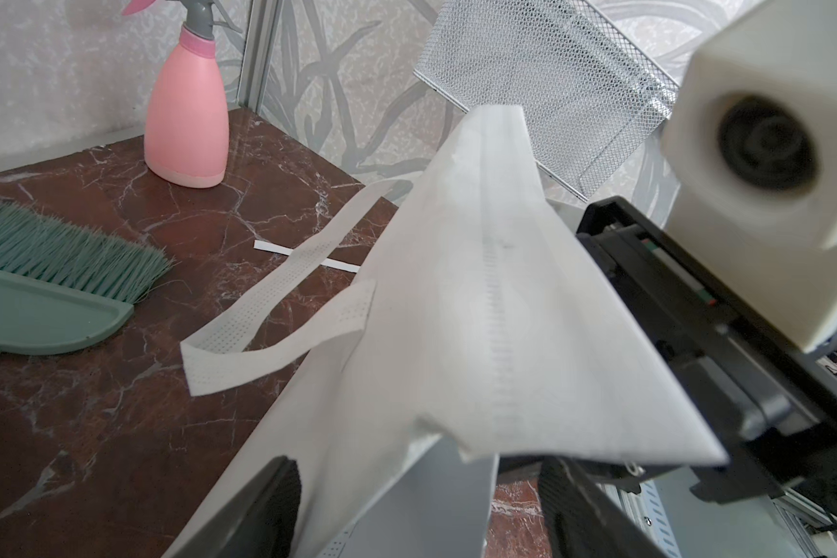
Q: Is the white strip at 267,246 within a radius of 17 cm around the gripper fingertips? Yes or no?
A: no
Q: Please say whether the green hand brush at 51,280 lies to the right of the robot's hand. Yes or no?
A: no
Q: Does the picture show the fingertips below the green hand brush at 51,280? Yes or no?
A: yes
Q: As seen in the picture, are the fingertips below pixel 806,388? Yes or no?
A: yes
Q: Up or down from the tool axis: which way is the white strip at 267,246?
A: down
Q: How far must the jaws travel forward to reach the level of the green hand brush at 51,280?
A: 16.5 cm
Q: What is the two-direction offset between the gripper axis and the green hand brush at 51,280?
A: 28.5 cm to the left, then 2.0 cm down
